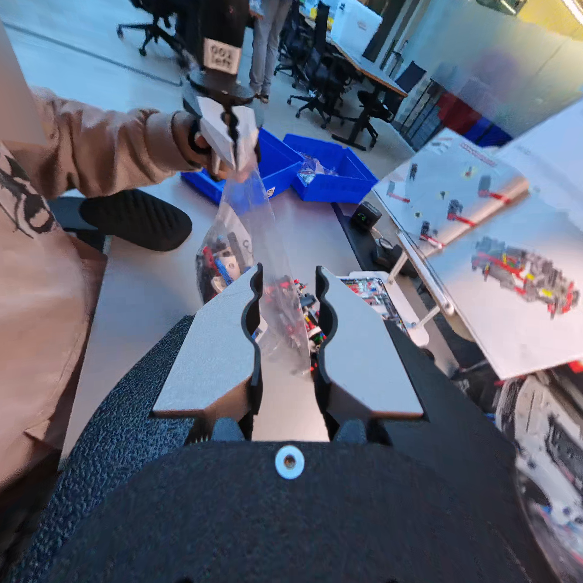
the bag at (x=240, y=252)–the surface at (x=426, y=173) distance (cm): 49.2
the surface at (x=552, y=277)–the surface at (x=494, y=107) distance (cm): 493.0
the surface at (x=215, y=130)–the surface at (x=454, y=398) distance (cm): 28.2
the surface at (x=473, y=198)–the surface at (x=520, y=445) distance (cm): 43.5
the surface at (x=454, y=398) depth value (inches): 2.6
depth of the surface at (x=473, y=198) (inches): 17.5
